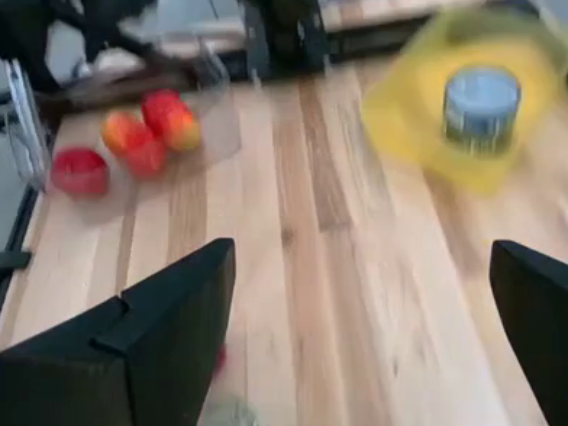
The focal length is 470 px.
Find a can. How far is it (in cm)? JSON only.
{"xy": [481, 90], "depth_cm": 55.1}
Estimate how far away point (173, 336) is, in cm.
7.3
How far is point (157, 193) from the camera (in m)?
0.597
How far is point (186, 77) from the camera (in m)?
0.700
